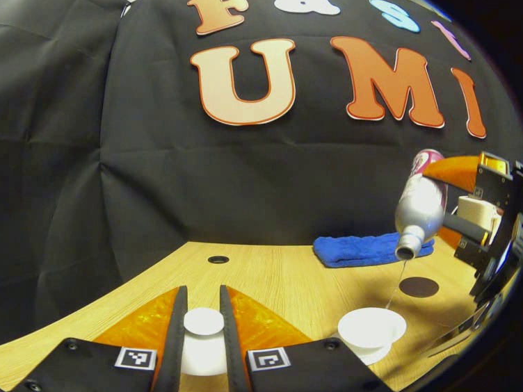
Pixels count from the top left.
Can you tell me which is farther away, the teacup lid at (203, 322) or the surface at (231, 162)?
the surface at (231, 162)
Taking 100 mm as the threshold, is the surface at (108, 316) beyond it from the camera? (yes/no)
yes
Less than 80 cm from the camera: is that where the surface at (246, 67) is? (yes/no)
yes
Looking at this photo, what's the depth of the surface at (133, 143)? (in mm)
612 mm
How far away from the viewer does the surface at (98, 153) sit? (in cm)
55.5 cm
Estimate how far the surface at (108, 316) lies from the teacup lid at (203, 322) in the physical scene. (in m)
0.294 m
